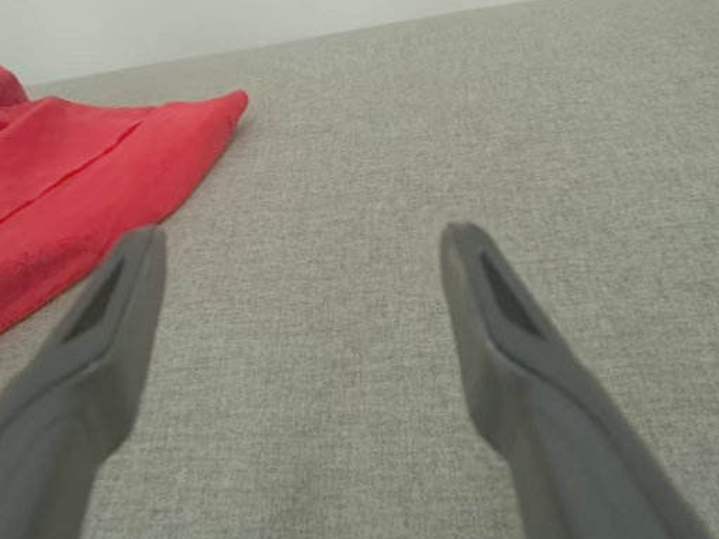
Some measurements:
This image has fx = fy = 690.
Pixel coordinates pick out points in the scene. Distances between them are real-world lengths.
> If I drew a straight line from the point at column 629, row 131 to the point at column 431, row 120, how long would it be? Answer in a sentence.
The distance from the point at column 629, row 131 to the point at column 431, row 120 is 8.1 cm.
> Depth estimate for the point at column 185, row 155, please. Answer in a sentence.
The point at column 185, row 155 lies at roughly 29.1 cm from the camera.
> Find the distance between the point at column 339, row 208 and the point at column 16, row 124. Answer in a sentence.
The distance separating the point at column 339, row 208 and the point at column 16, row 124 is roughly 14.6 cm.
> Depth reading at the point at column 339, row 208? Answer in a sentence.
From the lens, the point at column 339, row 208 is about 26.1 cm away.
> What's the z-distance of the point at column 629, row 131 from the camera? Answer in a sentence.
From the viewpoint of this photo, the point at column 629, row 131 is 26.6 cm away.
